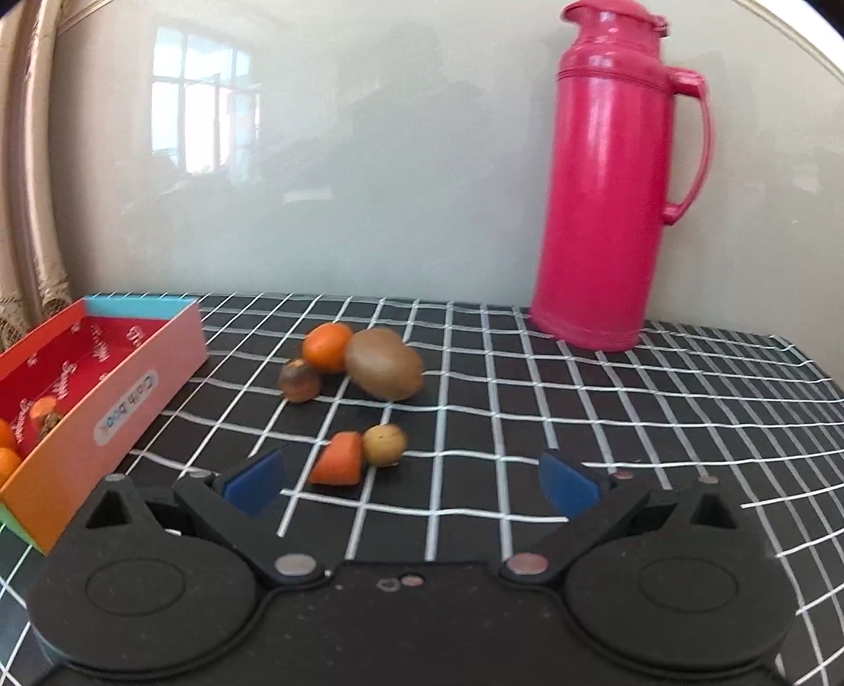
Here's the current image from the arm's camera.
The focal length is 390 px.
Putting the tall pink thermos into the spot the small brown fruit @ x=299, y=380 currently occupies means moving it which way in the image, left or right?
Left.
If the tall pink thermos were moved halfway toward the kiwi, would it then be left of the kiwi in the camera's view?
No.
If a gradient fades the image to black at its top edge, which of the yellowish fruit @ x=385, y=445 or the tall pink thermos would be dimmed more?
The tall pink thermos.
